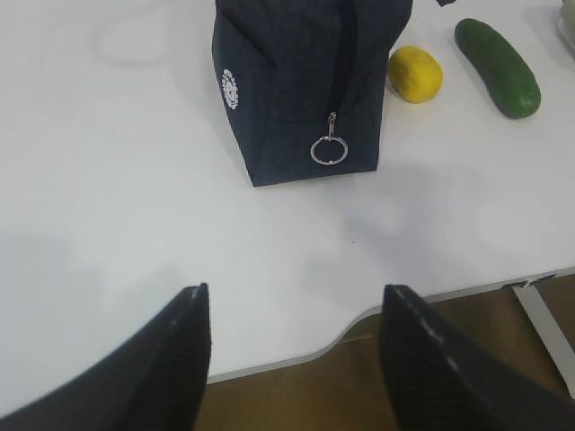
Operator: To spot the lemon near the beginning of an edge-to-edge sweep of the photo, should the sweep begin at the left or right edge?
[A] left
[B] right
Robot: [B]
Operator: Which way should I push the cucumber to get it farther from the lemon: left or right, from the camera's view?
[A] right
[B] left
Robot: [A]
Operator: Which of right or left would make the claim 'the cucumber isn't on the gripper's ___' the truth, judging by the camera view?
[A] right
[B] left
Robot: [B]
